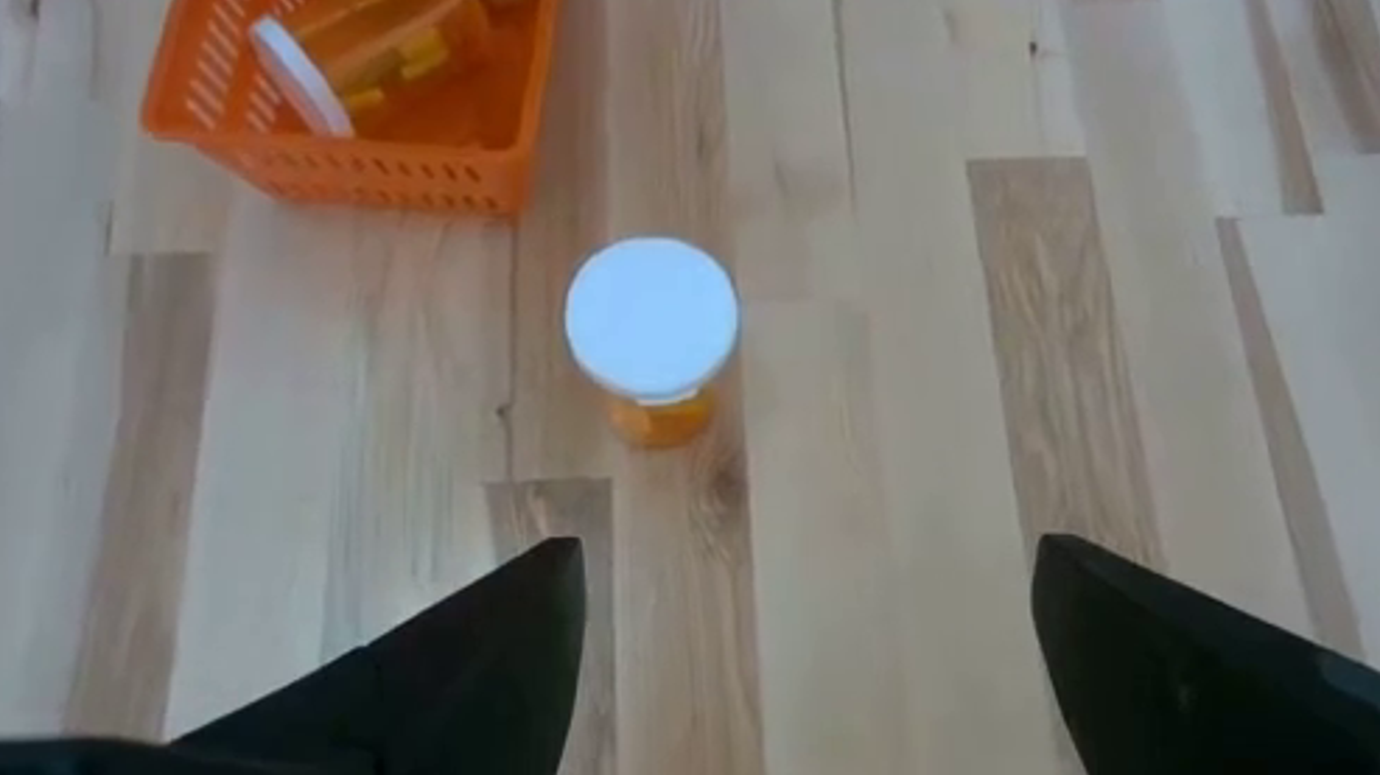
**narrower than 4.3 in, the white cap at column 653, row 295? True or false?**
True.

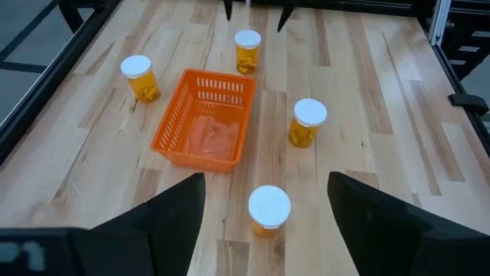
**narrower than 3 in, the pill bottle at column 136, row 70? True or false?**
True.

